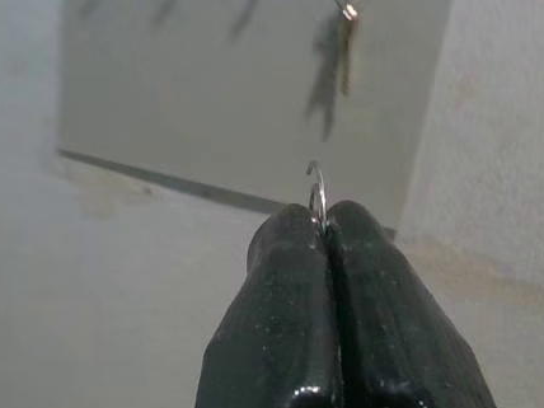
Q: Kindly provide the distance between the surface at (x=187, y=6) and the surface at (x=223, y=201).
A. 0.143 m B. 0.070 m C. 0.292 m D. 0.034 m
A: A
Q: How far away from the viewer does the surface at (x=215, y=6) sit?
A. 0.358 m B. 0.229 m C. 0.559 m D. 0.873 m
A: A
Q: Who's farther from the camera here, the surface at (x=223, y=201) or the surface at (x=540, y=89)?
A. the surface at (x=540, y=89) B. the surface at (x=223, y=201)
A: B
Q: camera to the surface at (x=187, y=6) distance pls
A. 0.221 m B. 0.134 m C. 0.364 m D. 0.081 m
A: C
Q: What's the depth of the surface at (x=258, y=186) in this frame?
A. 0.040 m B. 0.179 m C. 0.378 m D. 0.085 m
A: C
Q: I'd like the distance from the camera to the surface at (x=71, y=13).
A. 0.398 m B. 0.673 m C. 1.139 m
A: A
